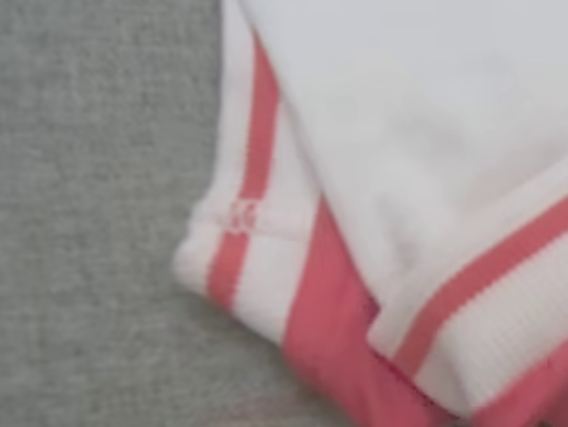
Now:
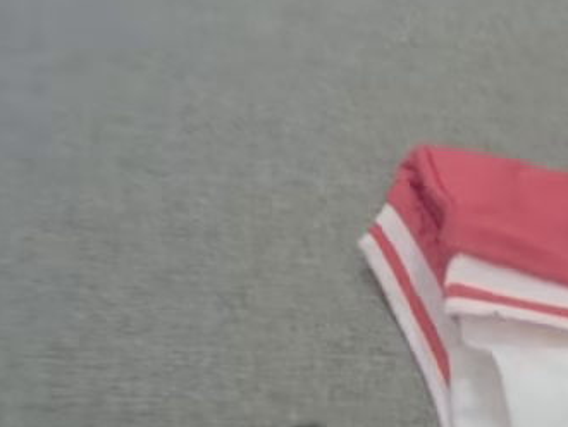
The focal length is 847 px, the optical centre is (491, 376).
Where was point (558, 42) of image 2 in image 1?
out of view
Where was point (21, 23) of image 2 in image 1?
out of view
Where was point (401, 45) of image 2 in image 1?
out of view
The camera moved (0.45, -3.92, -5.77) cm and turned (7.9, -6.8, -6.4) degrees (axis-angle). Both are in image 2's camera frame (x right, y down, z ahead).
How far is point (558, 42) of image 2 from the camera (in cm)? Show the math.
Same point in image 1: out of view, so can't triangulate
Depth ≈ 30.4 cm
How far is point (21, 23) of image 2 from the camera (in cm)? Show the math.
Same point in image 1: out of view, so can't triangulate
Depth ≈ 23.1 cm
